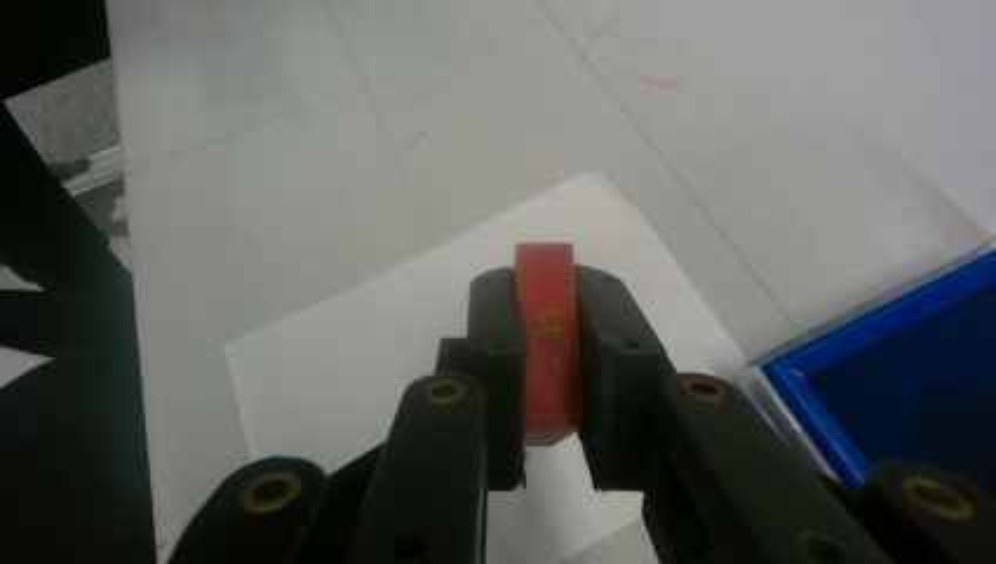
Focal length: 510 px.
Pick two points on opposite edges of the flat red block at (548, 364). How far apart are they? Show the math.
Real size ≈ 4.0 cm
Opposite edges: (544, 242), (552, 444)
Apparent size = √((552 - 544)² + (444 - 242)²) = 202 px
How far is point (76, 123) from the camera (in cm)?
106.8
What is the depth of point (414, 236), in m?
0.186
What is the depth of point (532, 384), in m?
0.088
